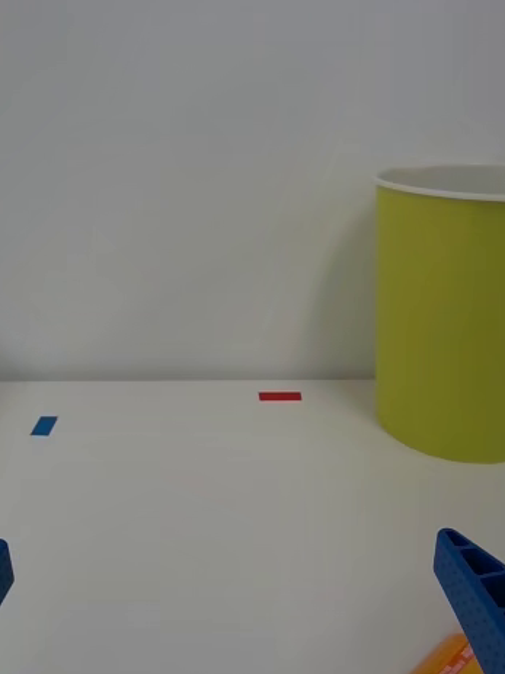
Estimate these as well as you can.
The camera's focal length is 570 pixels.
Prompt: Give an estimate of the distance between the surface at (x=138, y=61) and the surface at (x=205, y=454).
Response: 14.6 inches

Prompt: Pick the nearer of the surface at (x=326, y=625) and the surface at (x=275, y=262).
Response: the surface at (x=326, y=625)

Prompt: How far into the scene is the surface at (x=61, y=259), counting from the camera?
Response: 24.4 inches

Prompt: If you measured straight from the surface at (x=408, y=175) to the surface at (x=326, y=625) with a ruler, what would you get?
Response: 16.4 inches

